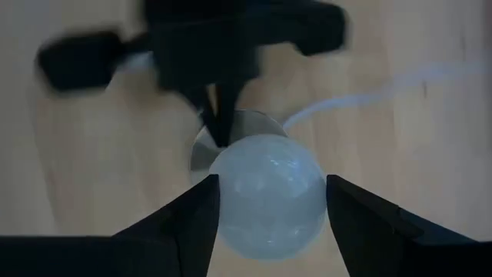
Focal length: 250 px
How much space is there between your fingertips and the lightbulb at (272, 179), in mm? 5 millimetres, roughly.
